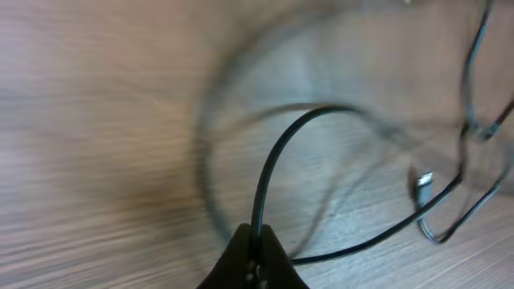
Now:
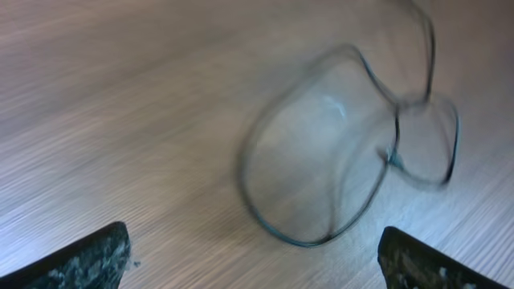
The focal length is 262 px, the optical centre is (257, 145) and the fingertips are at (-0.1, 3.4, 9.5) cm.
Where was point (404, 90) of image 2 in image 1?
[482, 110]
